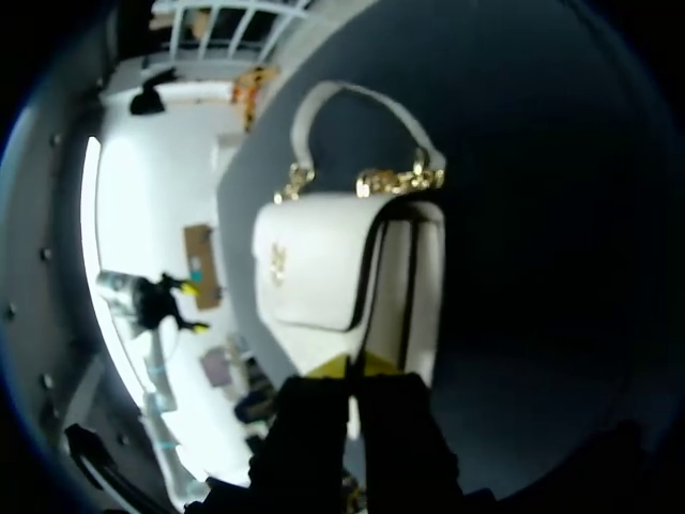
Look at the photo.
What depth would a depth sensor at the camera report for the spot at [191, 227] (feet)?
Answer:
5.8 ft
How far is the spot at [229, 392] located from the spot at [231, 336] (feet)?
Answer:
3.1 ft
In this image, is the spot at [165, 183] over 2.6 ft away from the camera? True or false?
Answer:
true
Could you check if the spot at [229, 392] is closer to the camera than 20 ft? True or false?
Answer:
true
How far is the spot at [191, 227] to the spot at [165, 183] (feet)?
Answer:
2.8 ft
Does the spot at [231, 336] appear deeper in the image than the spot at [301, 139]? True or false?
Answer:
true
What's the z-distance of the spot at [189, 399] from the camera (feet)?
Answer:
7.4 ft
